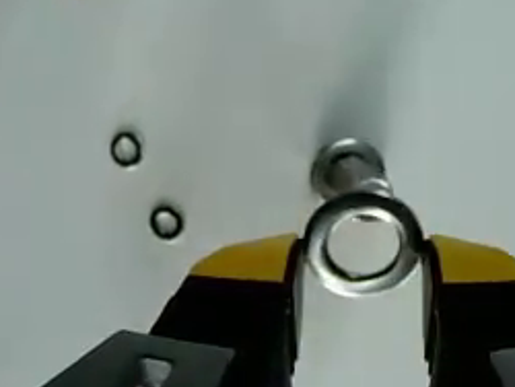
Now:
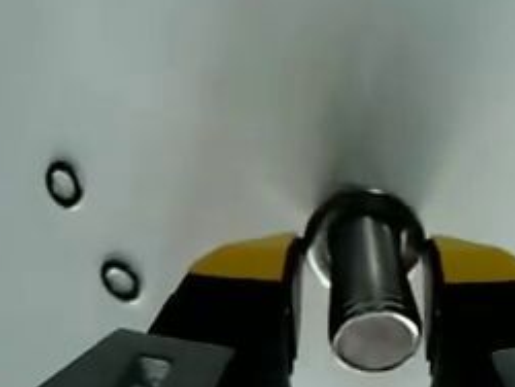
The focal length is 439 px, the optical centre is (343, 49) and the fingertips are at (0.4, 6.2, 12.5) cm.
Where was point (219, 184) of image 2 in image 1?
[246, 149]
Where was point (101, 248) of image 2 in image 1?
[153, 197]
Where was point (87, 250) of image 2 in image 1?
[141, 201]
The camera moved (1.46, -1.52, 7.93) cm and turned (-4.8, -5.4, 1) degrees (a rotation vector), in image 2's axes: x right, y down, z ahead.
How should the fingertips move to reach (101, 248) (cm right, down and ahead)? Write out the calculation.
Same point in image 1: (153, 197)
Lens distortion: too large to triangulate
Depth ~ 13.7 cm
Right of the camera ~ -9.3 cm
Down from the camera ~ 7.6 cm
From the fingertips = (right, down, depth) - fingertips = (-9.3, 7.6, 13.7) - (0.4, 6.2, 12.5) = (-9.7, 1.4, 1.2) cm
Between the fingers? no
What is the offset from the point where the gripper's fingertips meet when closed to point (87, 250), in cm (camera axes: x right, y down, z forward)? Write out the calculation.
Same point in image 1: (141, 201)
Lens distortion: too large to triangulate
Depth ~ 13.6 cm
Right of the camera ~ -10.0 cm
Down from the camera ~ 7.8 cm
From the fingertips = (right, down, depth) - fingertips = (-10.0, 7.8, 13.6) - (0.4, 6.2, 12.5) = (-10.4, 1.6, 1.1) cm
Between the fingers? no
